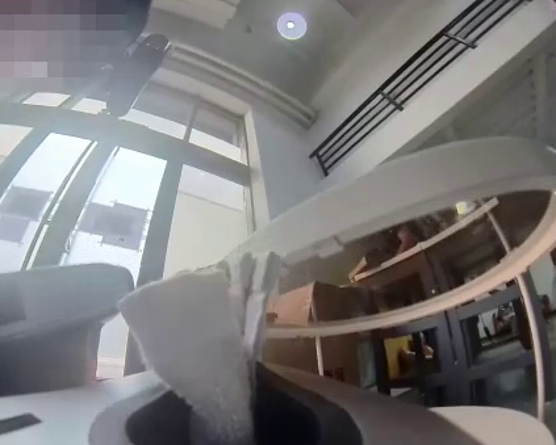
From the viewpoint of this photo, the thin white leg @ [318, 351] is 50.5cm away.
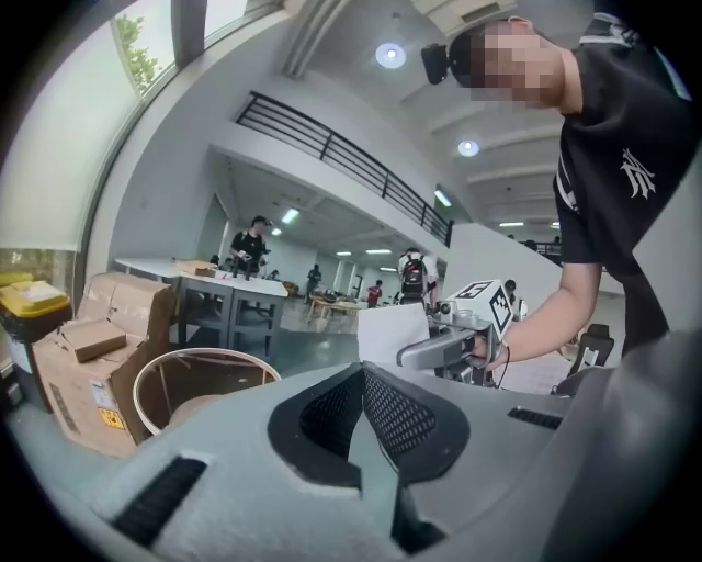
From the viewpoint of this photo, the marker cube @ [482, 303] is 19.7cm away.
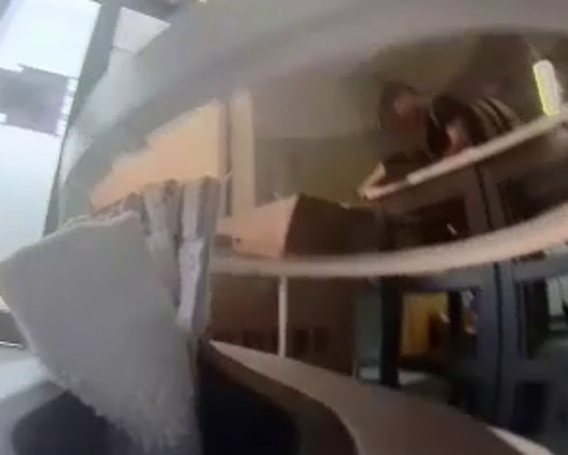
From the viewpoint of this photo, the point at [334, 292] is 90.2cm away.
